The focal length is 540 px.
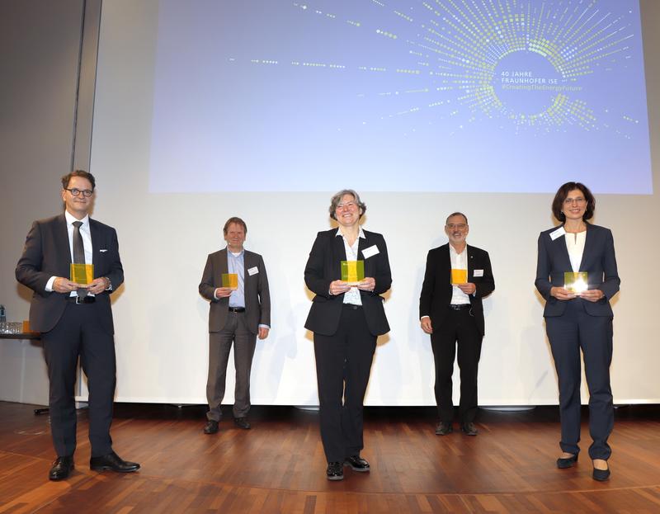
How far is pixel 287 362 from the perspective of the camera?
486 cm

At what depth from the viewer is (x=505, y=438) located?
13.1 feet

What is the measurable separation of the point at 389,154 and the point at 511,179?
3.63 feet

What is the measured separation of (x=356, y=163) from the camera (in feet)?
16.0

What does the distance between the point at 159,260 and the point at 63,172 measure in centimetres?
132

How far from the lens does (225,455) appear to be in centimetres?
344

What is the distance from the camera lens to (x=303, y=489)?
271cm

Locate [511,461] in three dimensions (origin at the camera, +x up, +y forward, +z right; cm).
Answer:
(-125, 330, 111)

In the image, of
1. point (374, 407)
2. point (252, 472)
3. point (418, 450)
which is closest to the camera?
point (252, 472)

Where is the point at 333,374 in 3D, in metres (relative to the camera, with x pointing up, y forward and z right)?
(-0.65, 2.99, 0.02)

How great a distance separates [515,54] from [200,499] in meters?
4.34

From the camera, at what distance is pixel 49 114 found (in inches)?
207

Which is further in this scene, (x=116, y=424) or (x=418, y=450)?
(x=116, y=424)

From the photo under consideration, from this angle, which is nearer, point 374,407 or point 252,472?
point 252,472

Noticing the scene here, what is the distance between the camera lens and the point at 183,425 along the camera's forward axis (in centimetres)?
446

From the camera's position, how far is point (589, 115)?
480cm

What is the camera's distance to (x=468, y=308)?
4273 mm

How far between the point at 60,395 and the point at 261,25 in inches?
142

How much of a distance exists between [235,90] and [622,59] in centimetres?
352

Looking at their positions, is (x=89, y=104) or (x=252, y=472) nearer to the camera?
(x=252, y=472)

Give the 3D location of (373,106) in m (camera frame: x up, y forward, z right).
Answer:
(1.37, 4.89, 0.39)

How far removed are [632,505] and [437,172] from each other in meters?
3.06

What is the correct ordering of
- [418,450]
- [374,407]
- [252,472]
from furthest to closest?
[374,407], [418,450], [252,472]
